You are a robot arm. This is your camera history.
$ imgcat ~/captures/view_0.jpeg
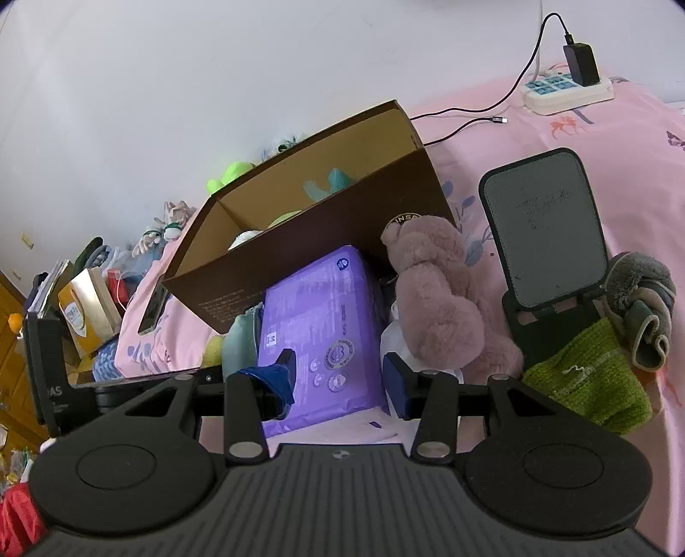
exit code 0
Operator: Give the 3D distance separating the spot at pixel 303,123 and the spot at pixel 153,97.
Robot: 0.413 metres
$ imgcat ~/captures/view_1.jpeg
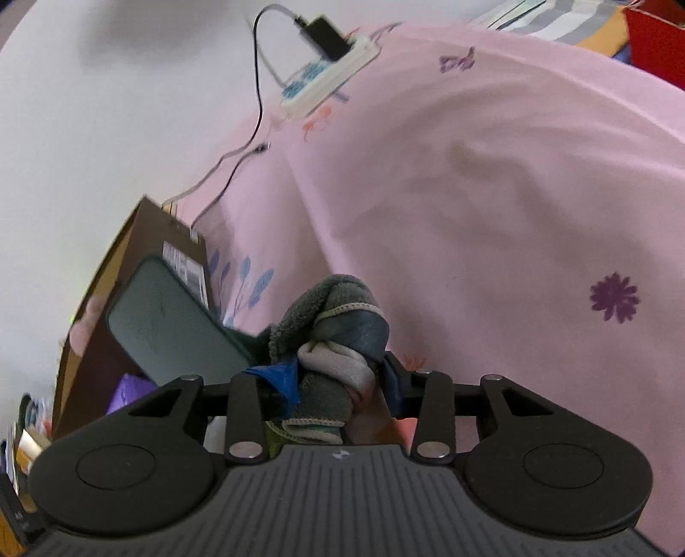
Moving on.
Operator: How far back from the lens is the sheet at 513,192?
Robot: 0.165 metres
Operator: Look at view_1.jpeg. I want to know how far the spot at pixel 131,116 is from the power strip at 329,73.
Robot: 0.420 metres
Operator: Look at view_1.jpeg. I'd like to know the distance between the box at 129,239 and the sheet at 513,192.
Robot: 0.329 metres
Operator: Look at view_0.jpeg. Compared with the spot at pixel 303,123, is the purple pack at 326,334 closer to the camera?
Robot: Yes
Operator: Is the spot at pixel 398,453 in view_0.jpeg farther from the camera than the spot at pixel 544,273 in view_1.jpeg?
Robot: No
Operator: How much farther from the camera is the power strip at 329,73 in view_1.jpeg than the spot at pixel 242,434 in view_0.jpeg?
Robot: 0.322 metres
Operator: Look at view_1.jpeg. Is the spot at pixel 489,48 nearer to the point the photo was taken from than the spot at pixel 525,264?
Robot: No
